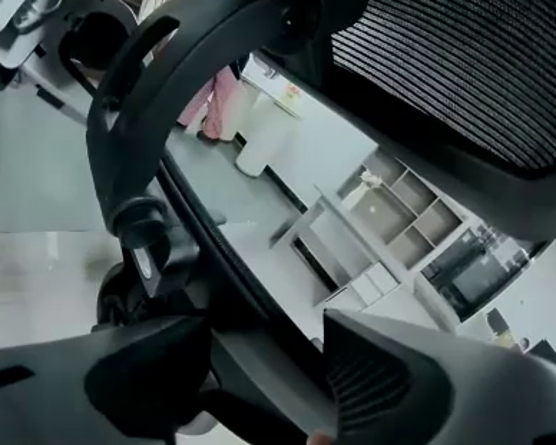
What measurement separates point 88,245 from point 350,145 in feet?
6.248

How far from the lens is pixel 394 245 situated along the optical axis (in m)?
1.663

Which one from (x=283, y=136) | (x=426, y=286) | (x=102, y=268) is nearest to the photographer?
(x=102, y=268)

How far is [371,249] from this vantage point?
1.393 m

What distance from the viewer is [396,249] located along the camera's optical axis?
1660 mm

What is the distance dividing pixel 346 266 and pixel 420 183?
35.38 inches

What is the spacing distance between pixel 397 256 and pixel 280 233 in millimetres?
986

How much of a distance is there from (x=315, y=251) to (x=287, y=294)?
1.644ft

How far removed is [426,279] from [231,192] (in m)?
4.016

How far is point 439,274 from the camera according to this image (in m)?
3.638

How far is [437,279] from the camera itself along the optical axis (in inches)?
144.11

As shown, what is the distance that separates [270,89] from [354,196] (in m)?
1.406

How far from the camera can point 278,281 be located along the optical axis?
1717 mm

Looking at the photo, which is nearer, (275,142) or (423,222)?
(423,222)

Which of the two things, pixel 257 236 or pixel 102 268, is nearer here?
pixel 102 268

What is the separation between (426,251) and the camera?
1.521 m

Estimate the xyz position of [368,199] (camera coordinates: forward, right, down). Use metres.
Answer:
(1.787, 0.779, -0.189)

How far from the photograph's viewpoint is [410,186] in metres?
1.545

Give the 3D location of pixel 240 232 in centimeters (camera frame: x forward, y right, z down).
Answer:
(162.6, -28.7, 7.8)

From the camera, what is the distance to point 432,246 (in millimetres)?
1486

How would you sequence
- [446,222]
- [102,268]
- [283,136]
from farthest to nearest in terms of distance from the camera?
1. [283,136]
2. [446,222]
3. [102,268]

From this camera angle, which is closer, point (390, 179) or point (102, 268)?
point (102, 268)

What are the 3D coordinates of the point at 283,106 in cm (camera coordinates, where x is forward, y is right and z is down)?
(176.0, 5.6, -102.3)
